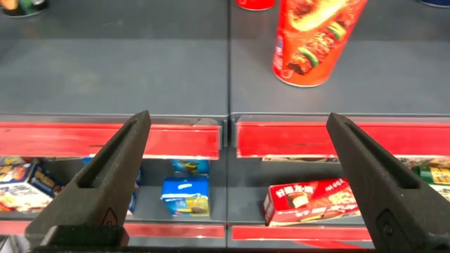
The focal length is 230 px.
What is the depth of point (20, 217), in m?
0.601
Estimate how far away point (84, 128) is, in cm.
23.5
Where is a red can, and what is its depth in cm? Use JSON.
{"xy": [317, 39], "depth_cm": 21.4}
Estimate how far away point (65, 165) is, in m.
0.652
